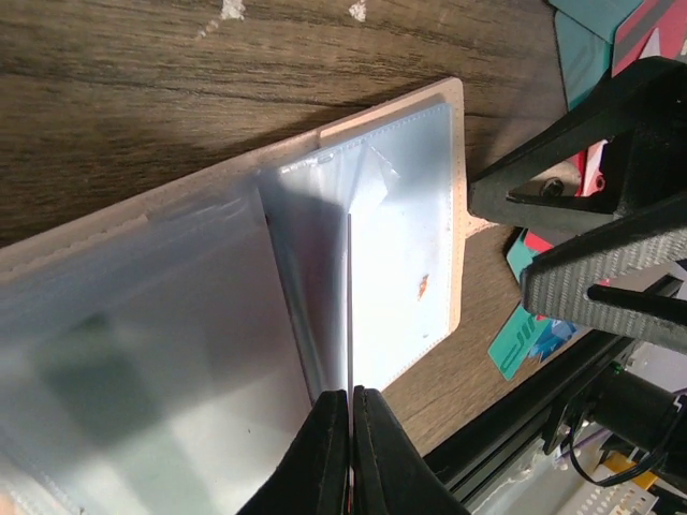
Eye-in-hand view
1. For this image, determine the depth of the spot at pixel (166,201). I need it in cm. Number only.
8.3
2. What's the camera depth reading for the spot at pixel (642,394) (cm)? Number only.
39.5
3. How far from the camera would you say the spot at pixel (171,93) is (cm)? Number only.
8.0
